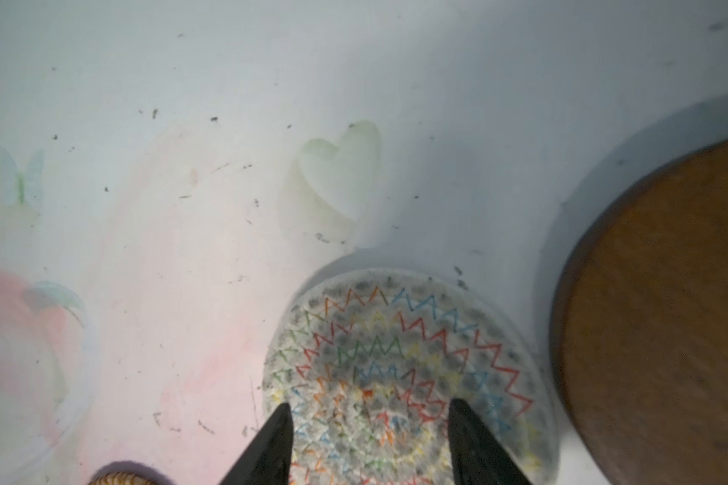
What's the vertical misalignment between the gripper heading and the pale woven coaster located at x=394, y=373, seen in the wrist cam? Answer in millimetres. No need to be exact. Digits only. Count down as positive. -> -3
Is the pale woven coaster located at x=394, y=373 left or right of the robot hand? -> right
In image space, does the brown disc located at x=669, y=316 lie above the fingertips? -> yes
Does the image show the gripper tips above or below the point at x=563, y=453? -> above
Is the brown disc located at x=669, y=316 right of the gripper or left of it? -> right
